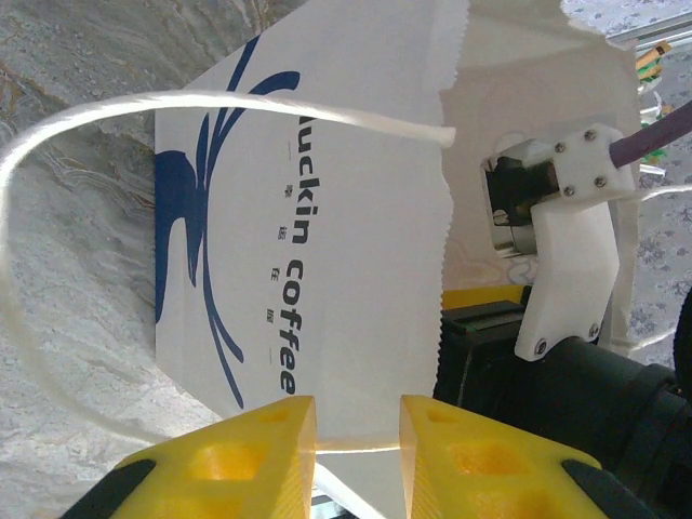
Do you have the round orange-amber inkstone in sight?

No

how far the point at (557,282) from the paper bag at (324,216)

0.084m or so.

